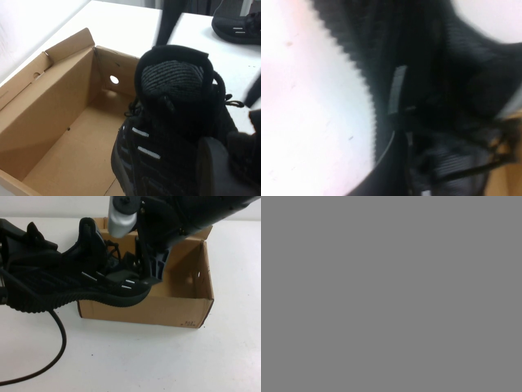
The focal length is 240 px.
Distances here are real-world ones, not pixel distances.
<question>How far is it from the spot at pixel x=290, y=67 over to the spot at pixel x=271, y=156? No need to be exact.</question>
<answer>15 centimeters</answer>
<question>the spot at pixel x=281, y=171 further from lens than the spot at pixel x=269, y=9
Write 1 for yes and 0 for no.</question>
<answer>0</answer>
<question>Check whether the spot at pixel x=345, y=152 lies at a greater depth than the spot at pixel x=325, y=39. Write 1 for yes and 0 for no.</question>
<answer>0</answer>
